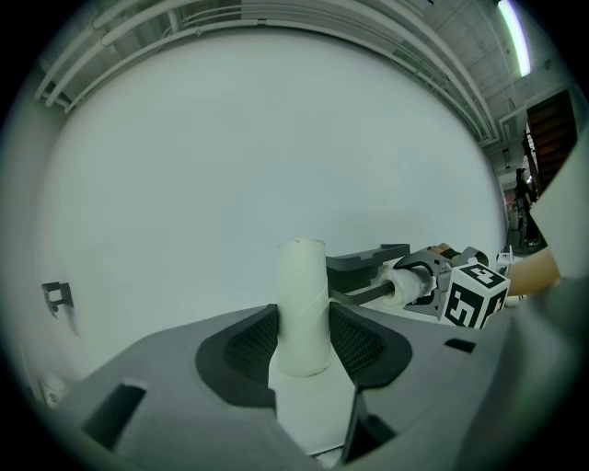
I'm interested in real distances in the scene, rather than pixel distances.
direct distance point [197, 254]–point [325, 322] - 27 centimetres.
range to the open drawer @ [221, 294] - Not in frame.
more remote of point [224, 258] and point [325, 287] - Point [224, 258].
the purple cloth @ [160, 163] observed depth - Not visible.
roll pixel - [402, 284]
